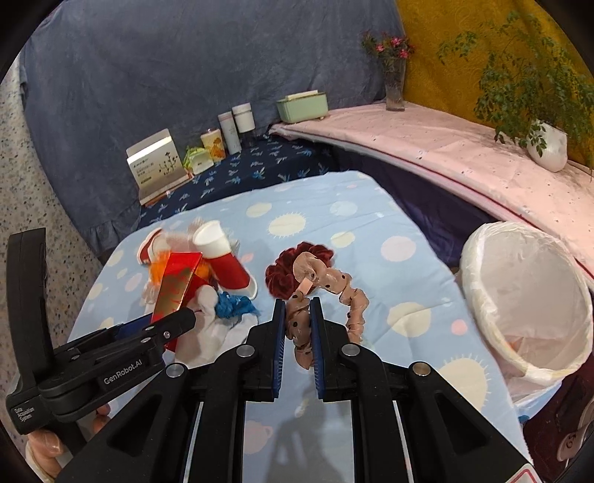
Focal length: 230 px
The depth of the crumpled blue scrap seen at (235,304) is 232 millimetres.
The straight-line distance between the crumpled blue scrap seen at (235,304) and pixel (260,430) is 131 millimetres.
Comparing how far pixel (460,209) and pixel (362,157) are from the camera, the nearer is pixel (460,209).
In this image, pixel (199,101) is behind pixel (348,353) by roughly 662 millimetres.
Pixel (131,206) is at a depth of 766 millimetres.
